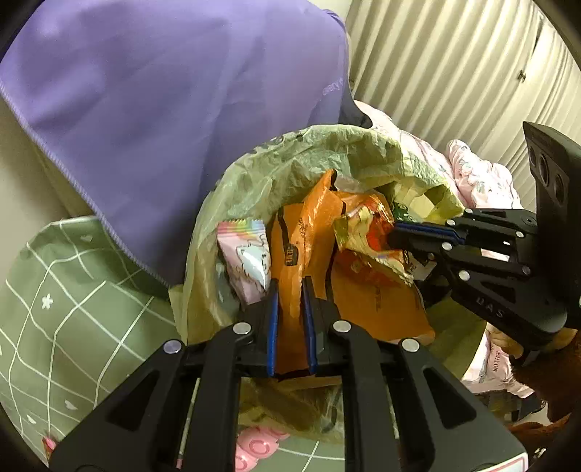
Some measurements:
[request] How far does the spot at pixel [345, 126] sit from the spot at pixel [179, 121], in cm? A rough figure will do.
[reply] 12 centimetres.
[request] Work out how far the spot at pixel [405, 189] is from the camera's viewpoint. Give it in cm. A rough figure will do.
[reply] 18 centimetres.
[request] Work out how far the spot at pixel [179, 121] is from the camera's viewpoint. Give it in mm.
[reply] 133 millimetres.
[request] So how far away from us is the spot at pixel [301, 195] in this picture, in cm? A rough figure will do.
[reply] 15 centimetres.
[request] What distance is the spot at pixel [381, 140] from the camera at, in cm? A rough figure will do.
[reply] 16 centimetres.
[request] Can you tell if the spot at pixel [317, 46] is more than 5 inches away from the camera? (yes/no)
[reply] Yes.
